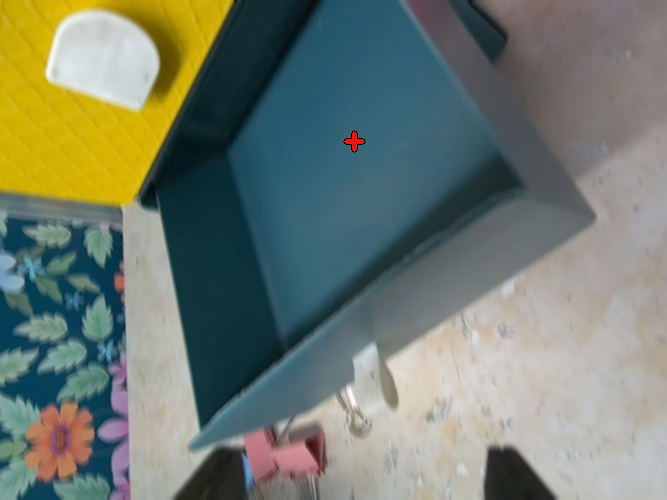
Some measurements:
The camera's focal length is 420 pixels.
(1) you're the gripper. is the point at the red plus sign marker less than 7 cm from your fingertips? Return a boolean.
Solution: False
